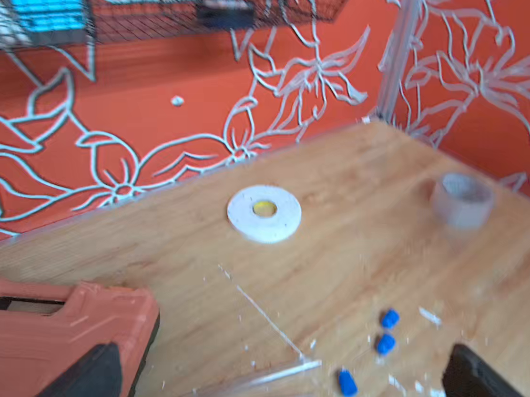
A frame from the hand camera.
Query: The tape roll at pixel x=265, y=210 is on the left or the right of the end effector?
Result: left
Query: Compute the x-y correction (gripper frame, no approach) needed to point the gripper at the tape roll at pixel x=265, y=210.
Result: 3.2cm to the left; 19.5cm down
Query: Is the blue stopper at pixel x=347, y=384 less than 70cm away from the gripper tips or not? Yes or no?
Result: yes
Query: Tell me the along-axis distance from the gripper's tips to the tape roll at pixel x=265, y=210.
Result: around 39.4cm
